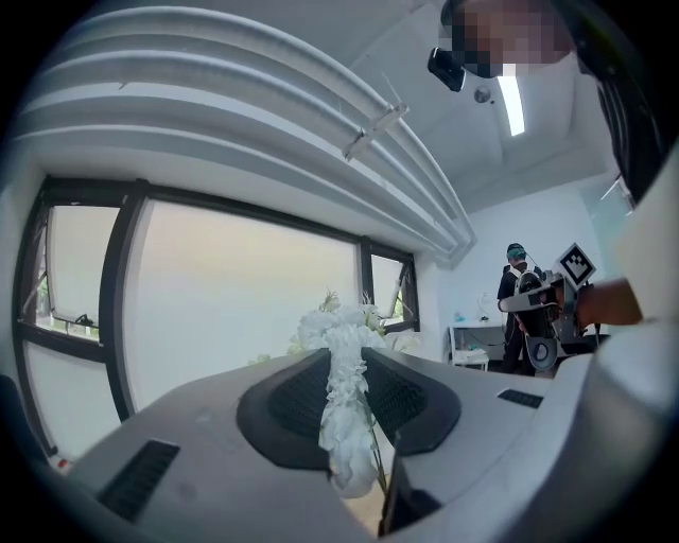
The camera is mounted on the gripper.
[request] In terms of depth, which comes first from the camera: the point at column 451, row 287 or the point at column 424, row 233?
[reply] the point at column 424, row 233
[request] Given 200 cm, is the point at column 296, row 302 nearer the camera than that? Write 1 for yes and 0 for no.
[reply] 1
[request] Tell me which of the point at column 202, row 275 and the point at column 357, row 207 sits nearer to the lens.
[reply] the point at column 202, row 275
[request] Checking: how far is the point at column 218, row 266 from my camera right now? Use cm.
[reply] ~73.9 cm
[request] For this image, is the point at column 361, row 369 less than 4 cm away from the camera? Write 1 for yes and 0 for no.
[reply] 0
